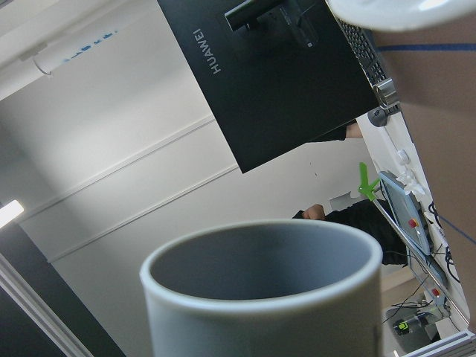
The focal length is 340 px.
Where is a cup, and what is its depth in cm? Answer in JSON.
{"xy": [275, 288], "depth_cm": 15.9}
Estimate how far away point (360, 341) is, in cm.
9.9
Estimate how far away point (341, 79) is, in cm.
71.0
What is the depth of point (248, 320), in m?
0.086
